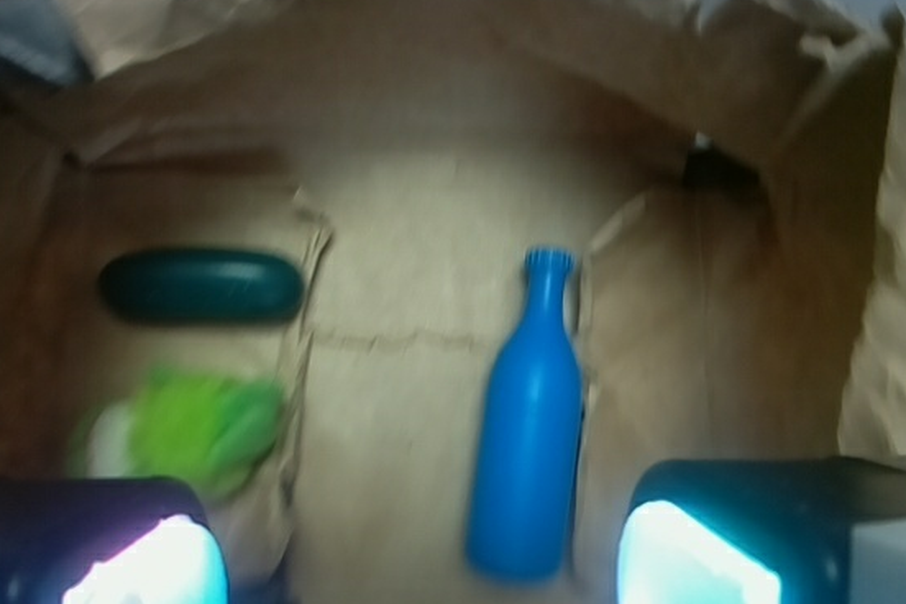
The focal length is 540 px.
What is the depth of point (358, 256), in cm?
20.4
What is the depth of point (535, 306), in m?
0.189
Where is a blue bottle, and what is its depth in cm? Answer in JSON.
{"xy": [529, 432], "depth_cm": 17.6}
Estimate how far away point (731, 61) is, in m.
0.123
